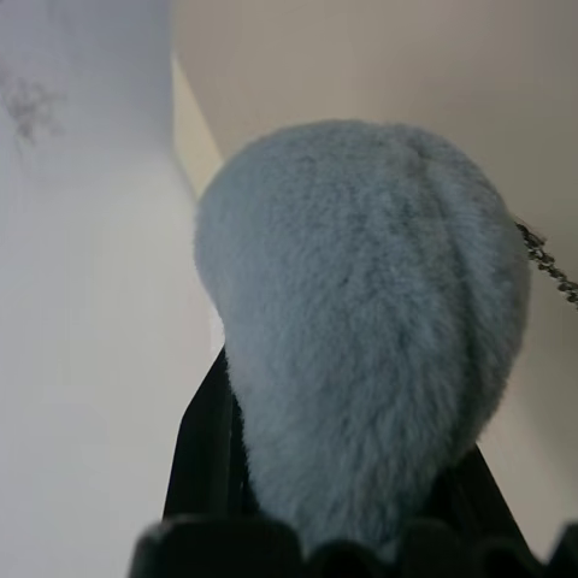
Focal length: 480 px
The grey furry pom-pom is approximately 0.043m in width.
The camera sees the grey furry pom-pom at a depth of 0.057m.
